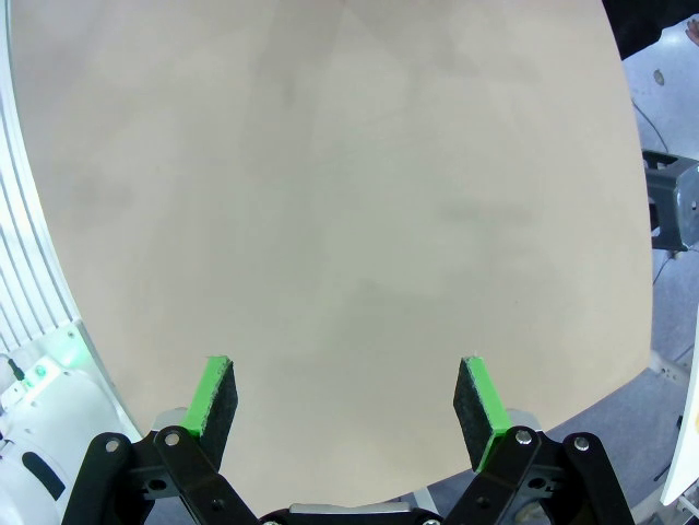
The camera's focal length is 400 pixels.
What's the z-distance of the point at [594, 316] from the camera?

0.37 meters.

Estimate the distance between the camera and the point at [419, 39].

0.28 meters.

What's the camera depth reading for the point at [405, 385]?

0.35 meters.

